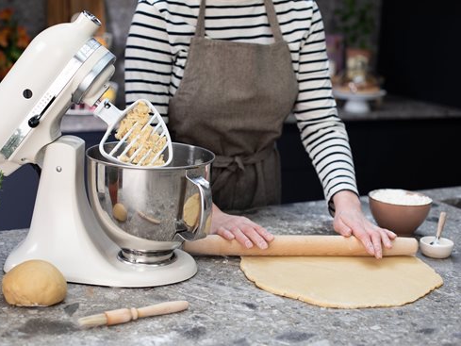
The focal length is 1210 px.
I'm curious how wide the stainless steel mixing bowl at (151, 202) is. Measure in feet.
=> 0.7 ft
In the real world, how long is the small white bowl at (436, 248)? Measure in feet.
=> 0.2 ft
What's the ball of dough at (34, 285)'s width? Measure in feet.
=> 0.3 ft
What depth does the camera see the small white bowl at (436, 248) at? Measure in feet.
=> 7.4 ft
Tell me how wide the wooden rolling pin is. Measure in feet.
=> 0.1 ft
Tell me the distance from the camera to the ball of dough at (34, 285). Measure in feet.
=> 6.3 ft
